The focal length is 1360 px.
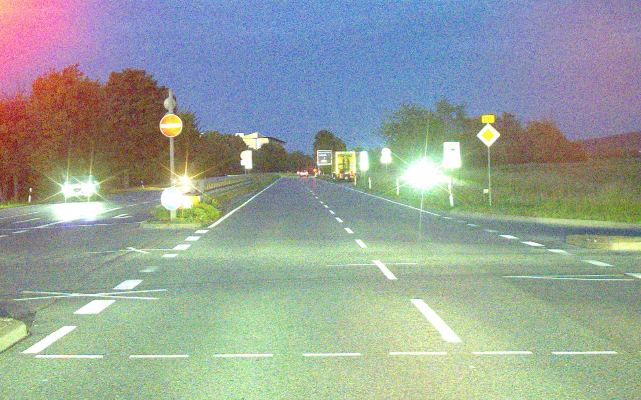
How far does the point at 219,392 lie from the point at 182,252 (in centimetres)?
1601

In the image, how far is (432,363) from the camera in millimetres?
10771

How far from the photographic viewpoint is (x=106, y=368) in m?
10.4

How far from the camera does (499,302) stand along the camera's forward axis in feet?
52.2

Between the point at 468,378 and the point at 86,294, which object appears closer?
the point at 468,378

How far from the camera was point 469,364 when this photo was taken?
10.8m

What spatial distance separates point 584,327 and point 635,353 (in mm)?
2019

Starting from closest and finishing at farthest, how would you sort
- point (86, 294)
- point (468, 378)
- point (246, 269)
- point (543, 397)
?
point (543, 397)
point (468, 378)
point (86, 294)
point (246, 269)

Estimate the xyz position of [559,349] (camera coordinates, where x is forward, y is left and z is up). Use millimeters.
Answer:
(11876, -2076, -1285)

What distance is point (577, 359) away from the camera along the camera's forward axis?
11.2 meters

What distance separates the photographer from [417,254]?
24.8 metres

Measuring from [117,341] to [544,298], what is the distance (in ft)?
20.4

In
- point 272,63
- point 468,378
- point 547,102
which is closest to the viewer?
point 468,378

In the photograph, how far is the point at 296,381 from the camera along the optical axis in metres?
9.86

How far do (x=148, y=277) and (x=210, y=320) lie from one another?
5.62 m

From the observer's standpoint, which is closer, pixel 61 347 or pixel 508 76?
pixel 61 347

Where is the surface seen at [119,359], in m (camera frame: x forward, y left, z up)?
(11.06, 1.63, -1.29)

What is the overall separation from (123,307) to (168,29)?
841 inches

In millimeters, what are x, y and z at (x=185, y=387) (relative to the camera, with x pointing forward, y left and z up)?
(9582, 950, -1310)

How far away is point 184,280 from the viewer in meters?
18.9

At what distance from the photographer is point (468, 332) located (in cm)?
1289

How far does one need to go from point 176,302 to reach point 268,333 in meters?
3.29

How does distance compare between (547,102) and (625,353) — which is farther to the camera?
(547,102)
